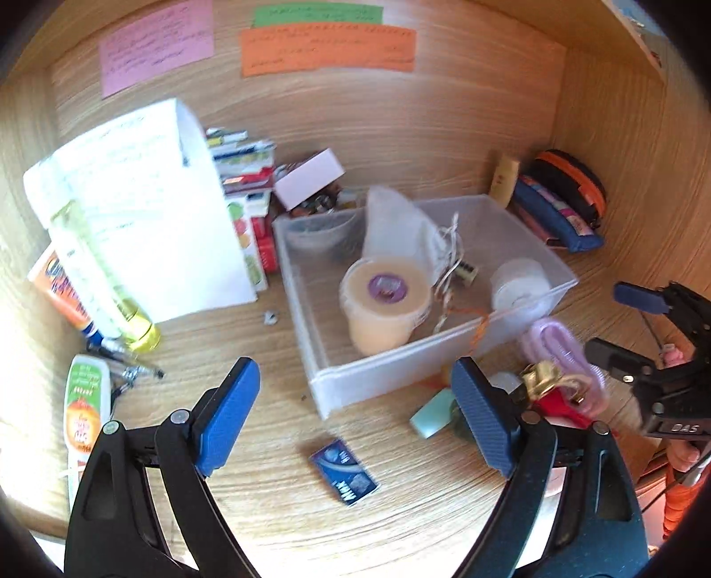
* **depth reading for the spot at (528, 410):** 6.8 cm
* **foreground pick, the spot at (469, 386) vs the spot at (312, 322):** The spot at (469, 386)
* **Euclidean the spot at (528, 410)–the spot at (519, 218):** 44.0 cm
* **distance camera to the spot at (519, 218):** 40.7 cm
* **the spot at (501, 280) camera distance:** 23.3 cm
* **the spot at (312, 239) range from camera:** 27.9 cm
